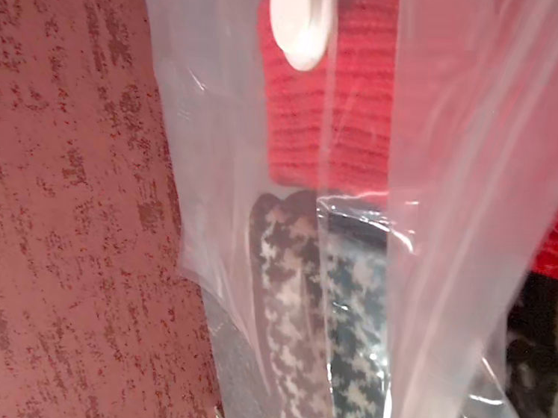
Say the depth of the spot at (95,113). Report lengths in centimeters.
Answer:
Somewhere near 70.1 cm.
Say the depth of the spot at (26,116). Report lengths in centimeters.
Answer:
Somewhere near 67.7 cm.
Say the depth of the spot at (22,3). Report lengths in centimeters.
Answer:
Somewhere near 65.8 cm.
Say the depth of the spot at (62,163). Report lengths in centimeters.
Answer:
Somewhere near 69.7 cm.
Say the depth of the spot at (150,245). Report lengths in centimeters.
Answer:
Somewhere near 75.3 cm.
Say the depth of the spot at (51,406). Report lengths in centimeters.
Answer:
Somewhere near 74.4 cm.
